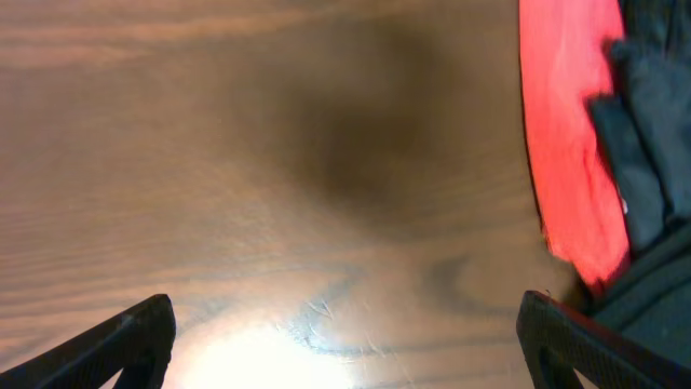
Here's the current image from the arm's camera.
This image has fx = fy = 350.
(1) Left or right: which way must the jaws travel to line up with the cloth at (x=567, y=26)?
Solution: right
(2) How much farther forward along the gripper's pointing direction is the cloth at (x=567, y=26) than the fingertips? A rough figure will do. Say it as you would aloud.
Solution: twenty centimetres
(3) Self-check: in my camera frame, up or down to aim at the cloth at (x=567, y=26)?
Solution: up
